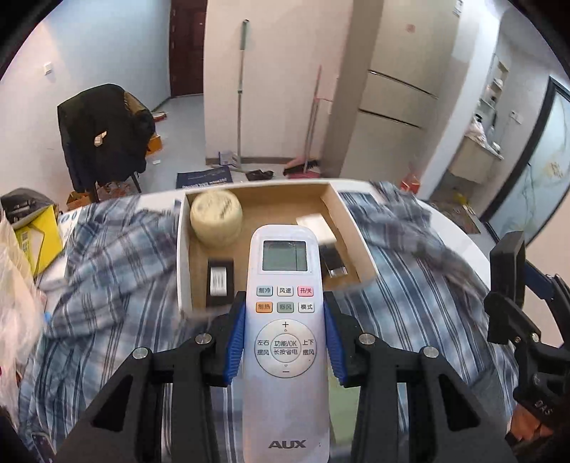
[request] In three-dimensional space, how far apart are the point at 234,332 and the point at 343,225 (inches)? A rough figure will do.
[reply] 11
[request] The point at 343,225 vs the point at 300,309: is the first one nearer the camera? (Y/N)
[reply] N.
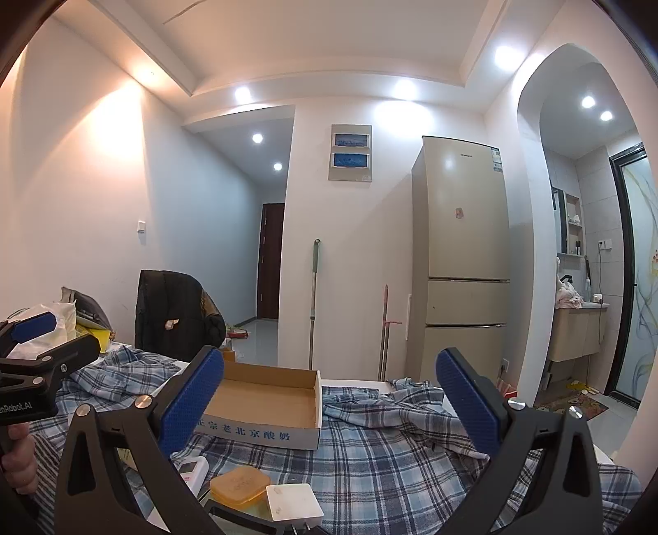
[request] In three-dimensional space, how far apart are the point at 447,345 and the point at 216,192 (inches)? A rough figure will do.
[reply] 121
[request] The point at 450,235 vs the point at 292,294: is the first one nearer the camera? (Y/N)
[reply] Y.
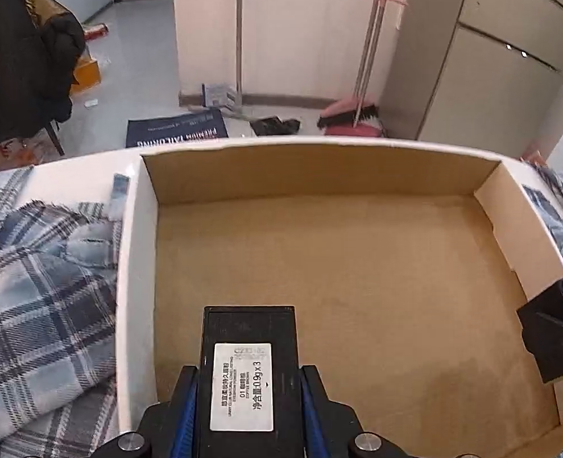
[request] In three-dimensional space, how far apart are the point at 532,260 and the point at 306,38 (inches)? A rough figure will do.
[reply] 56
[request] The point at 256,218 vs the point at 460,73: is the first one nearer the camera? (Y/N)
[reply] Y.
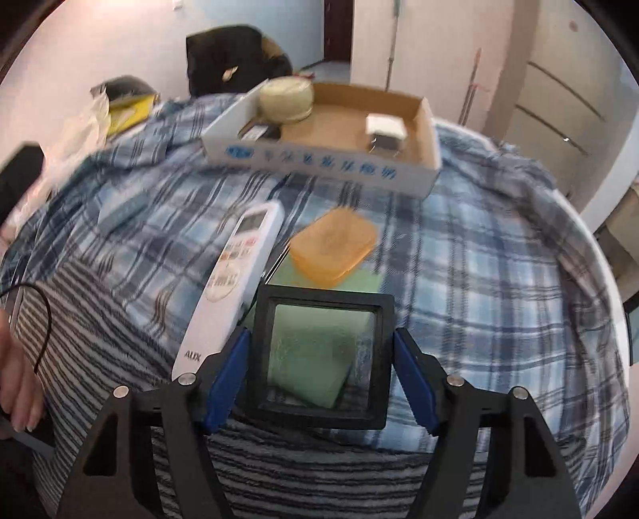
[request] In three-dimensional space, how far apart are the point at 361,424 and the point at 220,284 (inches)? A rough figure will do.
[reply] 4
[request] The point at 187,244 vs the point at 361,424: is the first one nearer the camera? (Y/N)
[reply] N.
